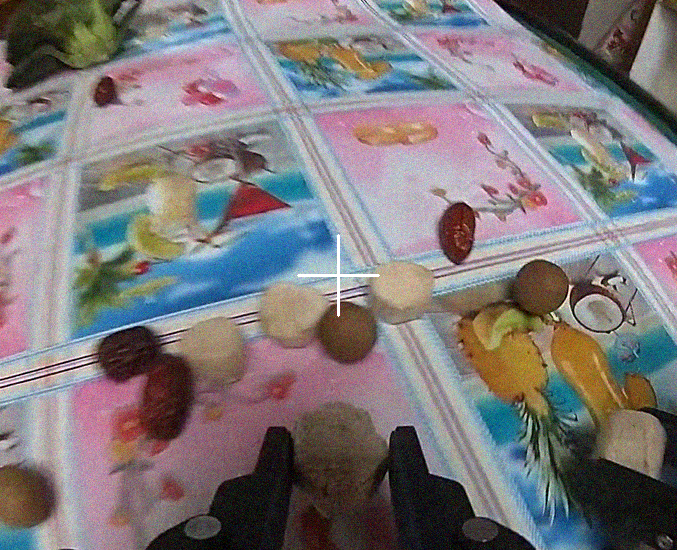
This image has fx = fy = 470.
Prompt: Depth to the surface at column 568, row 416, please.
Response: It's roughly 16.0 cm from the lens.

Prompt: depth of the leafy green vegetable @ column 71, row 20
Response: 29.9 cm or so.

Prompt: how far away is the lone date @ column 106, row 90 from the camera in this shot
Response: About 29.0 cm from the camera.

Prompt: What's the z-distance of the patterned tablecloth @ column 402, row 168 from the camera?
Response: Looks like 25.4 cm.

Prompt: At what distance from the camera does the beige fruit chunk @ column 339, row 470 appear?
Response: Looks like 10.4 cm.

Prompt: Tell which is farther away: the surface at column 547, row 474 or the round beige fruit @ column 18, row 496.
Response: Probably the surface at column 547, row 474.

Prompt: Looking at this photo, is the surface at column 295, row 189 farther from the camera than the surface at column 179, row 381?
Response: yes

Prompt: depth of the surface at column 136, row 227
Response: It's 21.3 cm away.

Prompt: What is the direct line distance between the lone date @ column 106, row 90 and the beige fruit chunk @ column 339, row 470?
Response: Roughly 31.1 cm.

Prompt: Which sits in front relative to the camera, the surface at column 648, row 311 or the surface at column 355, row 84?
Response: Looks like the surface at column 648, row 311.

